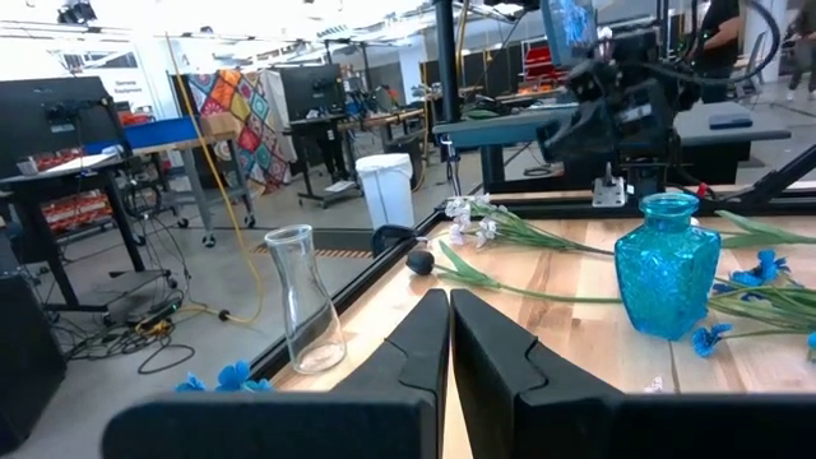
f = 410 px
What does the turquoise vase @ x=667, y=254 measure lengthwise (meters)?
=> 0.132
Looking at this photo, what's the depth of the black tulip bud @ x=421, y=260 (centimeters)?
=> 59.0
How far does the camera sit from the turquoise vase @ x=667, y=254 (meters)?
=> 0.353
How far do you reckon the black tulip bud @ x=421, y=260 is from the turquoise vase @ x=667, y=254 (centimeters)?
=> 31.5
